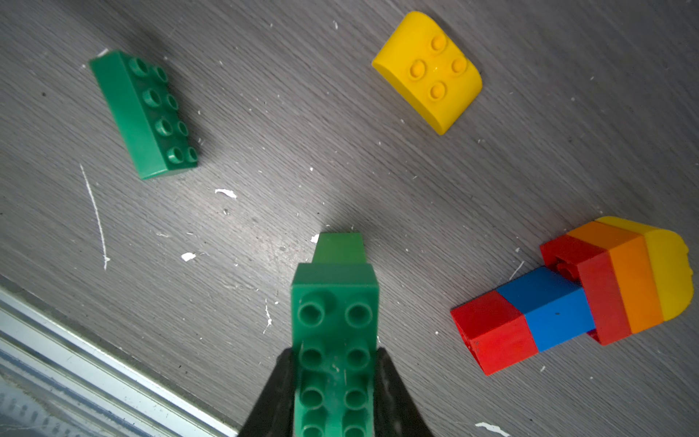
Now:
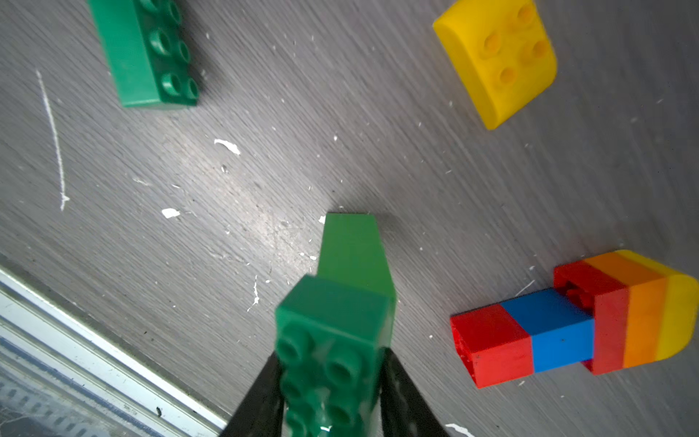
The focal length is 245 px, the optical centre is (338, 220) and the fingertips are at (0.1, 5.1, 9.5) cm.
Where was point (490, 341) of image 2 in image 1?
[486, 326]
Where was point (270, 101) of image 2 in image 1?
[254, 151]
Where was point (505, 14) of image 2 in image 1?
[421, 45]
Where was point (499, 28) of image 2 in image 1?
[419, 56]
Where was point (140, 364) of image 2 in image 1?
[179, 397]
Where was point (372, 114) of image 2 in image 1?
[338, 143]
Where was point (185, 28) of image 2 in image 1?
[182, 111]
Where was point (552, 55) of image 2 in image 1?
[472, 67]
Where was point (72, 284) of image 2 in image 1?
[117, 331]
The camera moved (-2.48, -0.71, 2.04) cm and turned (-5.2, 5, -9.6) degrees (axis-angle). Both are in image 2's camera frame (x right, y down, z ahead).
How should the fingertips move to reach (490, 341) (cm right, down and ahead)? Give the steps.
Match in image 1: (486, 326)
Lens distortion: small
Without the rotation = (486, 326) rotated by (5.2, -5, 9.6) degrees = (438, 316)
Shift in x = 438 − 490 = -52 px
Pixels from centre = 438 − 338 = 100 px
Depth = (focal length × move right − pixels from centre × move ahead) / shift = (245 × (-2.48) − 100 × 2.04) / (-52) = (-607.6 − 204) / (-52) = -811.6 / (-52) = 15.6 cm
Right of the camera ≈ 9.8 cm
Down from the camera ≈ 7.2 cm
Offset = (right, down, depth) − fingertips = (9.8, 7.2, 15.6) − (0.1, 5.1, 9.5) = (9.7, 2.1, 6.1) cm
If I closed now, would that point be between the fingertips? no
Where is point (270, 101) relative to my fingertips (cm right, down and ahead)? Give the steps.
Match in image 1: (254, 151)
Lens distortion: small
Without the rotation = (254, 151) rotated by (5.2, -5, 9.6) degrees = (242, 108)
Shift in x = 242 − 270 = -28 px
Pixels from centre = 242 − 338 = -96 px
Depth = (focal length × move right − pixels from centre × move ahead) / shift = (245 × (-2.48) − (-96) × 2.04) / (-28) = (-607.6 − (-195.84)) / (-28) = -411.76 / (-28) = 14.7 cm
Right of the camera ≈ -4.0 cm
Down from the camera ≈ -6.6 cm
Offset = (right, down, depth) − fingertips = (-4.0, -6.6, 14.7) − (0.1, 5.1, 9.5) = (-4.1, -11.7, 5.2) cm
If I closed now, would that point be between the fingertips? no
